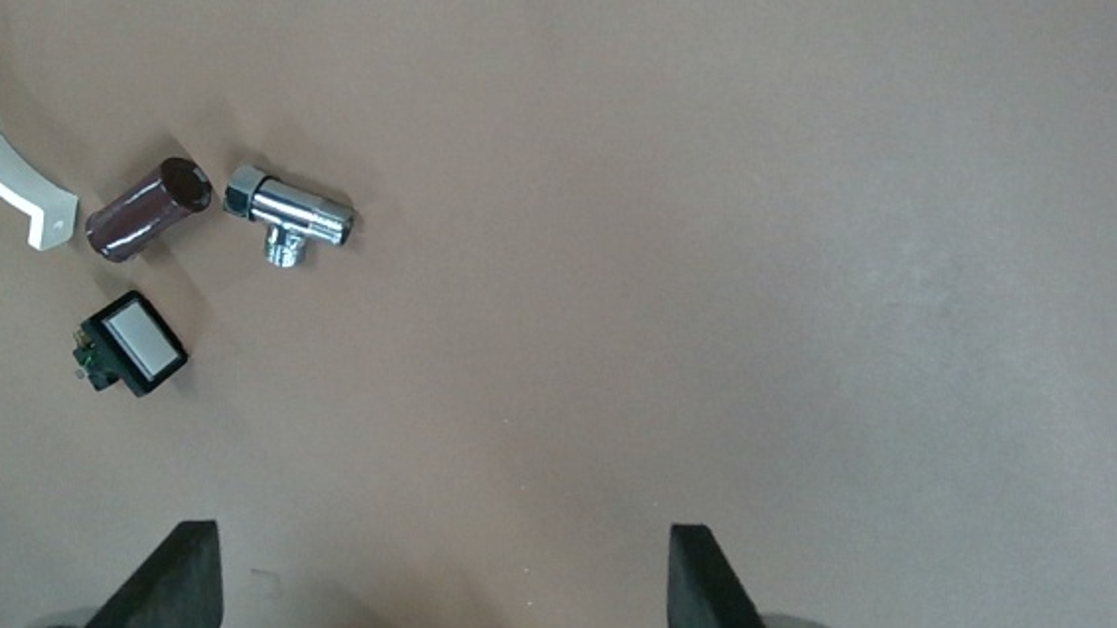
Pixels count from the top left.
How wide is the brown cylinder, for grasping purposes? approx. 2.4 centimeters
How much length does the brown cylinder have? approx. 6.5 centimeters
